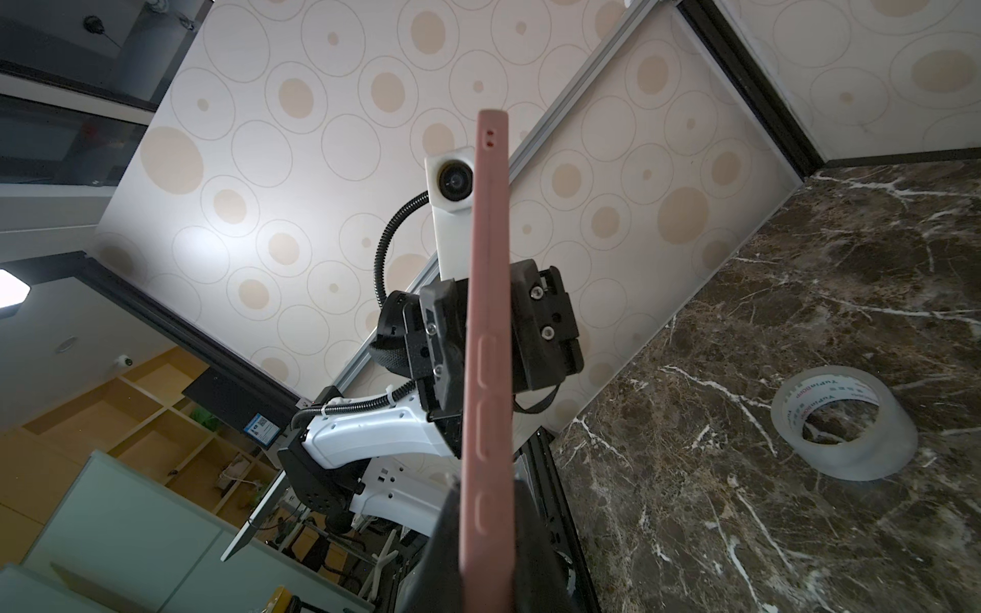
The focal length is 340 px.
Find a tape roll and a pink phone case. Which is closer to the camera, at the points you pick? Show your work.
Tape roll: pixel (866, 458), depth ≈ 31.7 cm
Pink phone case: pixel (488, 471), depth ≈ 7.5 cm
Compare the depths: 7.5 < 31.7
Closer: pink phone case
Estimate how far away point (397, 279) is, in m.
0.692
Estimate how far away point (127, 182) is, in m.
0.610
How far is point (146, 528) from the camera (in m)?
2.039
